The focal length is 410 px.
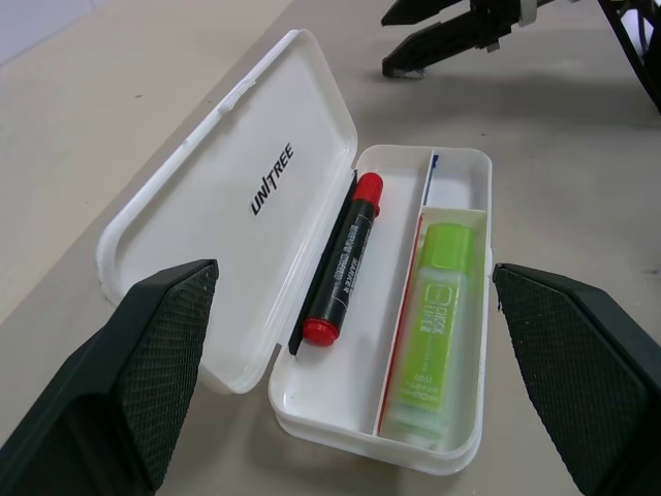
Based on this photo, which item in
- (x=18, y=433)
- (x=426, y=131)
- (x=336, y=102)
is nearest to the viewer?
(x=18, y=433)

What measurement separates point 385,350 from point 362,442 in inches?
1.85

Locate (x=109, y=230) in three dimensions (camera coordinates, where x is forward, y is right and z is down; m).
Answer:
(0.119, -0.064, -0.006)

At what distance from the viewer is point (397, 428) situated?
15.4cm

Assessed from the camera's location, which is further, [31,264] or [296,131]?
[31,264]

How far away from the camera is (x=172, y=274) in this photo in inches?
3.44

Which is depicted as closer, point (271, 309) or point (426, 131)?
point (271, 309)

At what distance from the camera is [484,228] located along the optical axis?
0.706 ft

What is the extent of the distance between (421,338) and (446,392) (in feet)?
0.08

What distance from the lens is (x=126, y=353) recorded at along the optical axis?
2.42 inches

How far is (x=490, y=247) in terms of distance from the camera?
20.9 cm

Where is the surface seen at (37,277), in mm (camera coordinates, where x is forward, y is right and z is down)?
(263, -190, 18)

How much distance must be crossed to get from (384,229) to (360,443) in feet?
0.41

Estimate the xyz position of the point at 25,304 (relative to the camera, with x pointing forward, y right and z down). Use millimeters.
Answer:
(247, -186, 33)

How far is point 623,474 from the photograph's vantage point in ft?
0.20

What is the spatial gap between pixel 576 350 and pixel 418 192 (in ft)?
0.65

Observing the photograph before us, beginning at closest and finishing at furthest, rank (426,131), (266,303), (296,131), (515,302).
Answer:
(515,302), (266,303), (296,131), (426,131)

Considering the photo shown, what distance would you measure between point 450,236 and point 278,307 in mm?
96

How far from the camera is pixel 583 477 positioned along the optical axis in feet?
0.23

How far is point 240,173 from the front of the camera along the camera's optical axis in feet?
0.58

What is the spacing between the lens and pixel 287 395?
0.17m

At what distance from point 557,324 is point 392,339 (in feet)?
0.34

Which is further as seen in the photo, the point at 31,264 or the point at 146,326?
the point at 31,264
